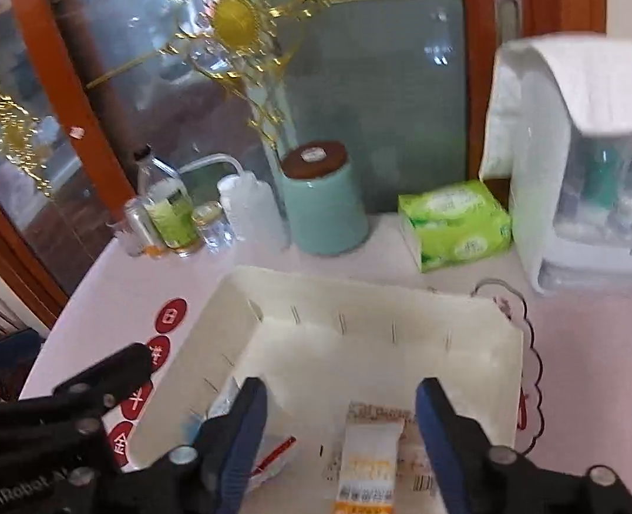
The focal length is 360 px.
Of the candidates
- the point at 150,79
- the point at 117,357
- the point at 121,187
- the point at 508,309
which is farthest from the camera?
the point at 121,187

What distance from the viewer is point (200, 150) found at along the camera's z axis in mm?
561

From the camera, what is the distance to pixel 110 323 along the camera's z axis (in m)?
0.52

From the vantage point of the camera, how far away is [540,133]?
0.29 meters

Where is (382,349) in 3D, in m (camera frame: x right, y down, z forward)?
(0.072, 0.101, 0.379)

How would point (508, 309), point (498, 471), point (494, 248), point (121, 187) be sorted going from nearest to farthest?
point (498, 471)
point (508, 309)
point (494, 248)
point (121, 187)

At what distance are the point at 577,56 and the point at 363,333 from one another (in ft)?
1.17

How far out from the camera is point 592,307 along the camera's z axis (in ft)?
1.13

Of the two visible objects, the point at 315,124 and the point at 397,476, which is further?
the point at 315,124

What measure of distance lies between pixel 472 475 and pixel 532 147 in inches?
13.89

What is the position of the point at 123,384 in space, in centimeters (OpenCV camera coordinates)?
(-7.5, 4.7, 11.8)

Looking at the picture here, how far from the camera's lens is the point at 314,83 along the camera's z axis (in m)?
0.46

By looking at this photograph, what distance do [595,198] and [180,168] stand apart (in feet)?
2.02

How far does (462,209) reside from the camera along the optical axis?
1.368 feet

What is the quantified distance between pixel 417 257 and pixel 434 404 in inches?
14.14

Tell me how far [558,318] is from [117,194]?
0.76 meters

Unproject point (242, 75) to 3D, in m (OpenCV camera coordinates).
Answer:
(-0.107, -0.259, 0.459)

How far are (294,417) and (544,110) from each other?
39.2cm

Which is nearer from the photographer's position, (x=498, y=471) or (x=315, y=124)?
(x=498, y=471)

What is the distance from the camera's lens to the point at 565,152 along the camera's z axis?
0.25m

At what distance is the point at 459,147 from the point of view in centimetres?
49.2

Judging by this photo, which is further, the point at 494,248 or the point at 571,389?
the point at 494,248

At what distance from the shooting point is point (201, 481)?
0.07 m
